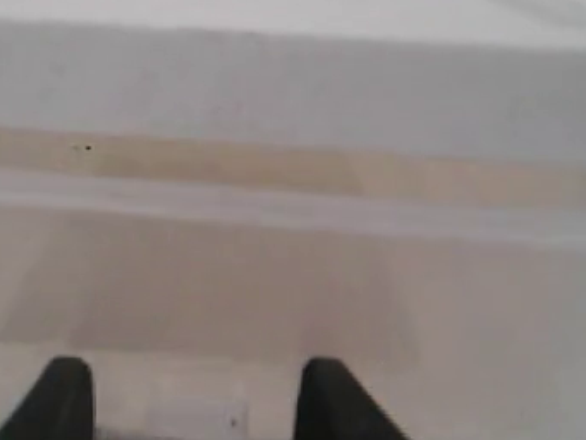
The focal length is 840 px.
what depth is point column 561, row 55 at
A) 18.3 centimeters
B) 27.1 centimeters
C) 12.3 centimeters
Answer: C) 12.3 centimeters
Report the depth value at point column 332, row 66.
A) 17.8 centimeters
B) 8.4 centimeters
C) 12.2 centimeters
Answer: C) 12.2 centimeters
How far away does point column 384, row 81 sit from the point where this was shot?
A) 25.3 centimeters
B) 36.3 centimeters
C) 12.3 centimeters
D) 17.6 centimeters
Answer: C) 12.3 centimeters
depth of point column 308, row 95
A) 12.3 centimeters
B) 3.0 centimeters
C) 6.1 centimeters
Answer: A) 12.3 centimeters
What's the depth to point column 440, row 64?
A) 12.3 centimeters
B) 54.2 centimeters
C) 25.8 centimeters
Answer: A) 12.3 centimeters
